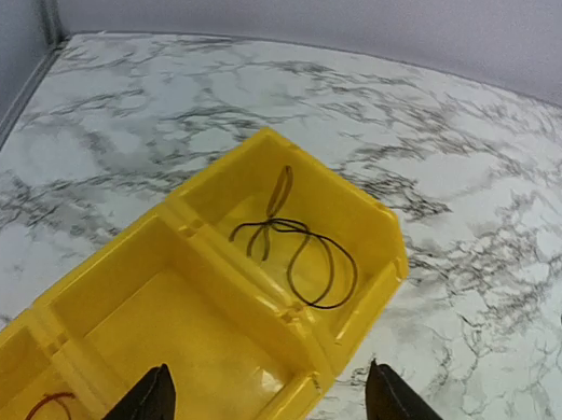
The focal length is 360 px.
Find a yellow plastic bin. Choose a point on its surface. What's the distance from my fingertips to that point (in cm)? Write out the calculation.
Where the fingertips would meet: pixel (270, 386), depth ~ 9.3 cm
Yellow plastic bin: pixel (228, 195), depth ~ 32.4 cm
Forward = object depth - fingertip depth = 32.4 - 9.3 = 23.1 cm
Right of the fingertips ~ -3.5 cm
Down from the fingertips ~ -5.5 cm
Straight-line distance = sqrt(forward**2 + right**2 + down**2) = sqrt(23.1**2 + (-3.5)**2 + (-5.5)**2) = 24.0 cm
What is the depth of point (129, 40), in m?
0.521
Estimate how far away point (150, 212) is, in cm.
25.1
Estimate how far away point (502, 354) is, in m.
0.293
